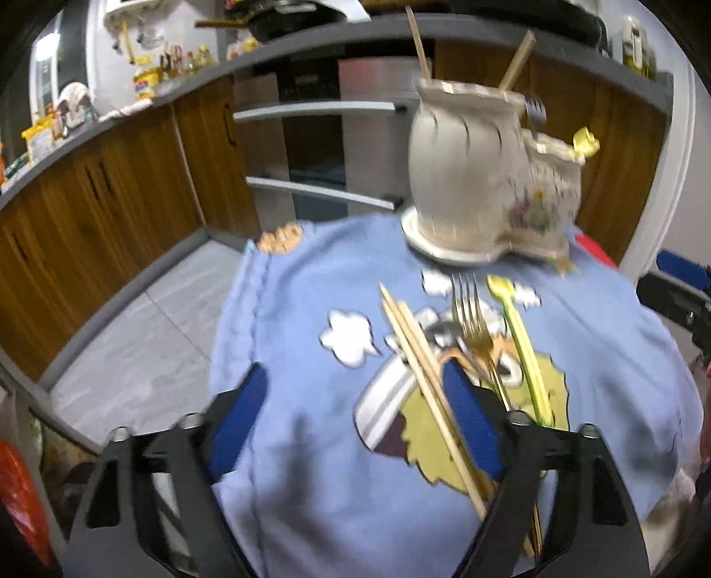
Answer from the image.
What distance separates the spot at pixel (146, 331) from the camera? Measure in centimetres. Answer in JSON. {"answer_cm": 82.4}
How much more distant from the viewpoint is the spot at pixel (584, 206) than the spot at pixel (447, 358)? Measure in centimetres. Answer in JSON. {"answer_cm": 17.6}
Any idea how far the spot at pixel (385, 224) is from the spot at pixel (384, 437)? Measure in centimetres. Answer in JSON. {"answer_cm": 20.7}
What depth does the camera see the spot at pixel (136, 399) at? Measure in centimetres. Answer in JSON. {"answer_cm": 62.4}
